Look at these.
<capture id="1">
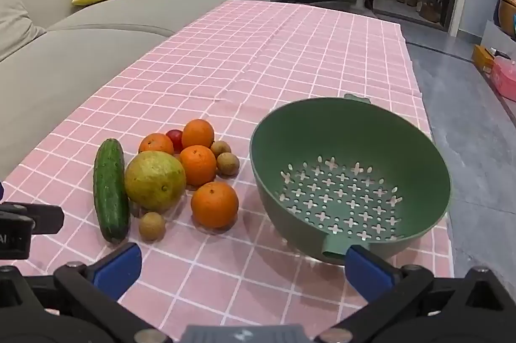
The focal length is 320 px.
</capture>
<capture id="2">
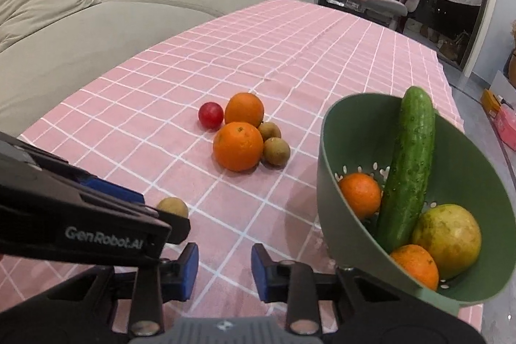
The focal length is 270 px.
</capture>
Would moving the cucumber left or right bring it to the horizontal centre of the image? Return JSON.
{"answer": "left"}

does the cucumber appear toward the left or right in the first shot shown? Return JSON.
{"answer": "left"}

